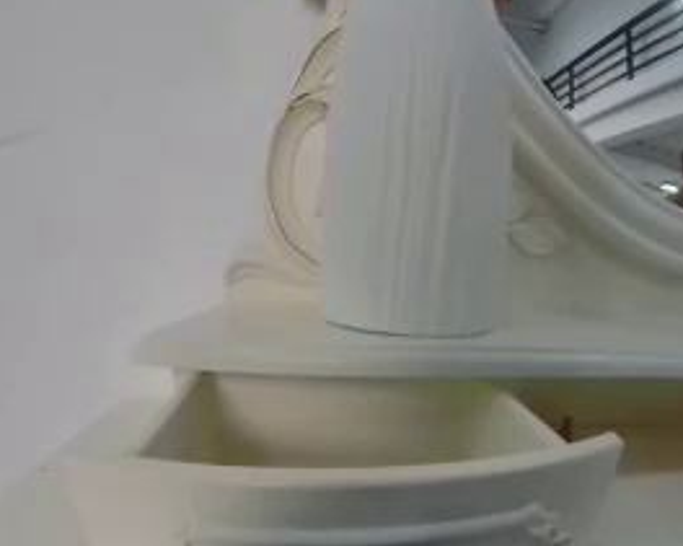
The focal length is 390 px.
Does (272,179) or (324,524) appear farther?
(272,179)

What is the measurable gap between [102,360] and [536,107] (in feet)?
1.262

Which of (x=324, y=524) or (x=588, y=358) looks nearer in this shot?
(x=324, y=524)

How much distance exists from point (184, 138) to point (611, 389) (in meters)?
0.385

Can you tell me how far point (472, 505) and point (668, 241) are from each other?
0.953 ft

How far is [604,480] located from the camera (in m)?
0.096

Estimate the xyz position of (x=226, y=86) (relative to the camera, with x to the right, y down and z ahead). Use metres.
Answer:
(-0.083, -0.141, 0.296)

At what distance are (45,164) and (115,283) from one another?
12.6 cm

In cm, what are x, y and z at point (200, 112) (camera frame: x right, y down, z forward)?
(-10.3, -12.3, 29.7)

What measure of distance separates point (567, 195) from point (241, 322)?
0.760 ft

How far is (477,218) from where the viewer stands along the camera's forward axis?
16.5cm

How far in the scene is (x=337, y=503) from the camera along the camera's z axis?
0.273 ft

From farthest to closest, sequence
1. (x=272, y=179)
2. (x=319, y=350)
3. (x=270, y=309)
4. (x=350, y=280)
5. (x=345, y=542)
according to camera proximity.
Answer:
(x=272, y=179)
(x=270, y=309)
(x=350, y=280)
(x=319, y=350)
(x=345, y=542)

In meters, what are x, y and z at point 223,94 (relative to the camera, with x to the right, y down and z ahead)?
(-0.085, -0.135, 0.296)

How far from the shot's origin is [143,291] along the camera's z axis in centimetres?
30.5

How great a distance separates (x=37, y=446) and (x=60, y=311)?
0.147 meters

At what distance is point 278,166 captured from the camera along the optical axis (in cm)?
27.6

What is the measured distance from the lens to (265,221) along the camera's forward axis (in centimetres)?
28.5

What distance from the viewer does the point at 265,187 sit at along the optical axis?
0.278 m

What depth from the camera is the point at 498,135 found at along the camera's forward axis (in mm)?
170

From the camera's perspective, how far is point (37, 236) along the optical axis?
1.020ft

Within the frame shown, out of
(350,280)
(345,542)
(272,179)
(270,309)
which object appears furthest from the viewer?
(272,179)

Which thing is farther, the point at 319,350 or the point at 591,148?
the point at 591,148
